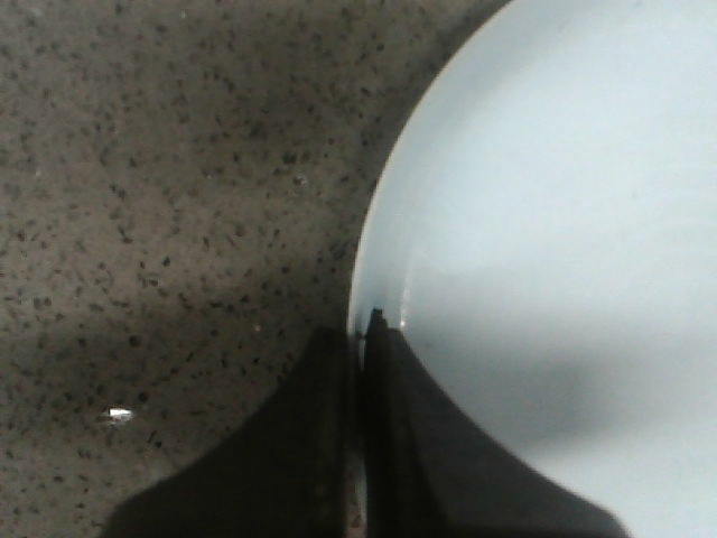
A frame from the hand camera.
camera depth of the spot at pixel (295, 184) ... 13.1 centimeters
the spot at pixel (189, 470) camera depth ... 6.7 centimeters
lens-to-spot at pixel (188, 200) distance ... 12.8 centimeters
the spot at pixel (490, 110) distance to camera ... 13.7 centimeters
viewer distance to the spot at pixel (117, 179) ... 12.6 centimeters
estimated depth of the spot at pixel (352, 400) ... 11.5 centimeters
estimated depth of the spot at pixel (294, 110) ... 13.0 centimeters
